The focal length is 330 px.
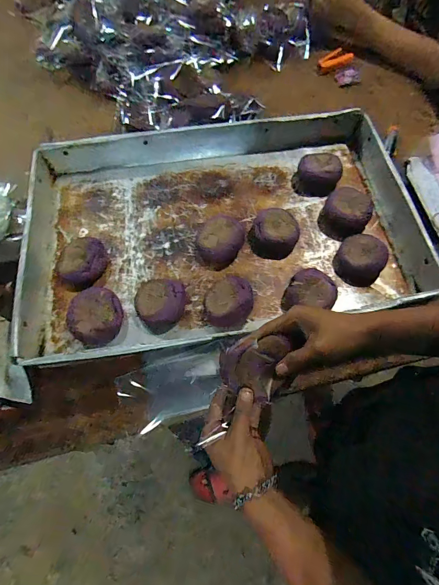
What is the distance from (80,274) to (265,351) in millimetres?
338

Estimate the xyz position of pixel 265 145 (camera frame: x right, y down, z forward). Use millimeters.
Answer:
(94, -292, 662)

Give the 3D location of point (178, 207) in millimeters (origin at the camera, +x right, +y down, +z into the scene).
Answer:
(-75, -155, 617)

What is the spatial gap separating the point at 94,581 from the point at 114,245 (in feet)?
3.691

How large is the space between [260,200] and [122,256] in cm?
27.4

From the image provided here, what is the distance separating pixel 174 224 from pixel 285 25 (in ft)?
2.240

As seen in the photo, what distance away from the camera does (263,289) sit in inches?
21.27

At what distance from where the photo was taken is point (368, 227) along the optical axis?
601 millimetres

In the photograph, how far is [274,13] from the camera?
88.2 cm

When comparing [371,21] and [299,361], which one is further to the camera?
[371,21]

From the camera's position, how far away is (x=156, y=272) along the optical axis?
55.9 centimetres

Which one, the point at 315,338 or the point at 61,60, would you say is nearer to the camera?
the point at 315,338

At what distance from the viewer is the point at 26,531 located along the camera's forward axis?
3.642 ft

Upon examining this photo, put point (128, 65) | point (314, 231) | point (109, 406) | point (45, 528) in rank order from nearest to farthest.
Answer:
point (109, 406) → point (314, 231) → point (128, 65) → point (45, 528)

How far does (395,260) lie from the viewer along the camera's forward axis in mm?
561

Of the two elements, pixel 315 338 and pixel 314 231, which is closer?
pixel 315 338

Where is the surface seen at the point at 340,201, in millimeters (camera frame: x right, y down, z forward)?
(214, -159, 576)

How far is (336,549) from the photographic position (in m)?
0.313

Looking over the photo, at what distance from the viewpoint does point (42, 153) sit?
608 millimetres

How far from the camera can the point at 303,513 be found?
34.1cm

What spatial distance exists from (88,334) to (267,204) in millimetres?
383

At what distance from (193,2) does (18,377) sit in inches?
38.39

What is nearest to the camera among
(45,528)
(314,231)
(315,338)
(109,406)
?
(315,338)
